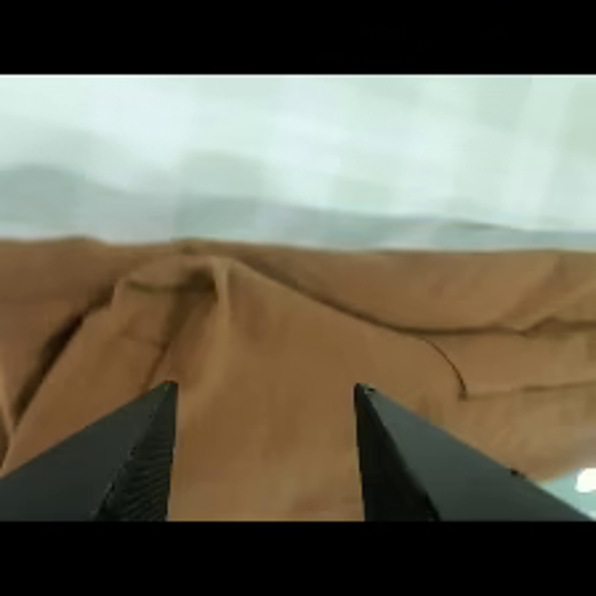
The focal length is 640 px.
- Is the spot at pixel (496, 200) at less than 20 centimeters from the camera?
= No.
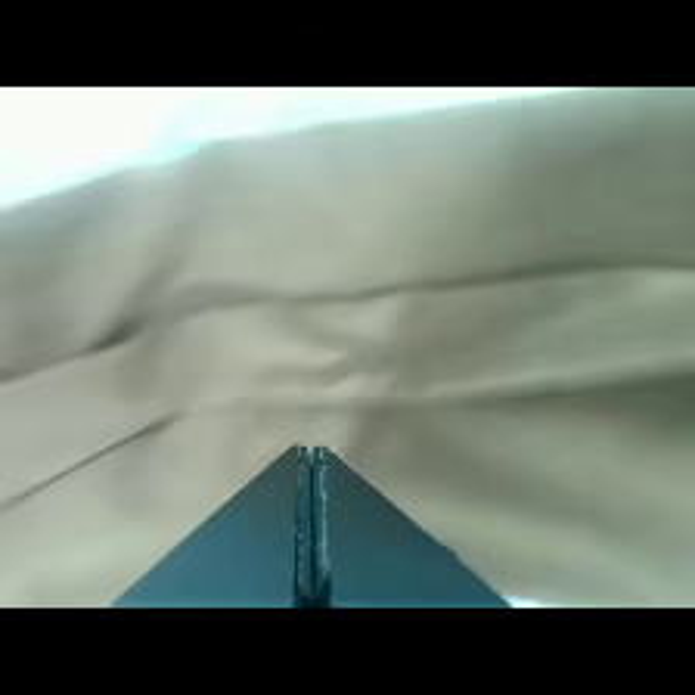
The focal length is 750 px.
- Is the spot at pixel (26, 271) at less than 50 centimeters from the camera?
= Yes.
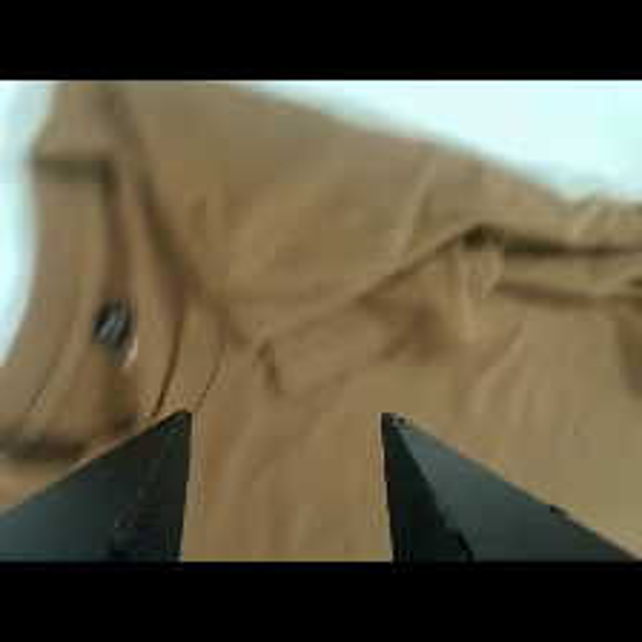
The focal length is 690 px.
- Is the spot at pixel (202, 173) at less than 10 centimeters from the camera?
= No.
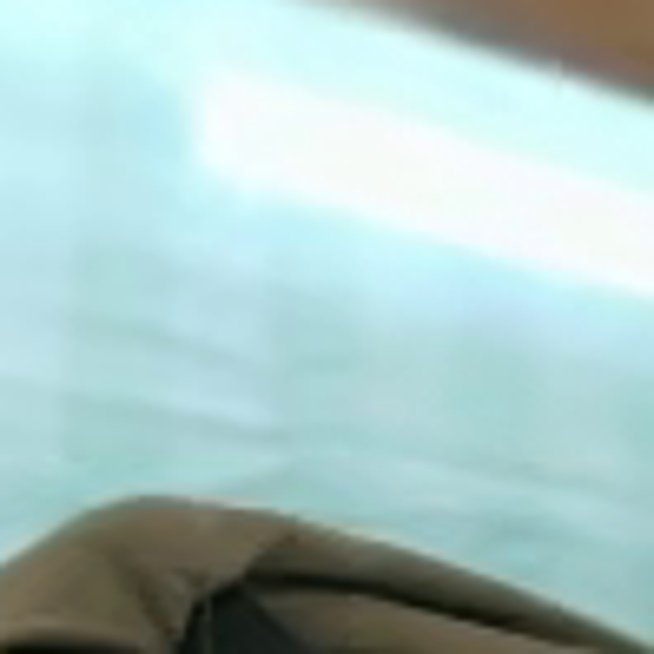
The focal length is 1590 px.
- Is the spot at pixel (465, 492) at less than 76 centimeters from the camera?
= Yes.
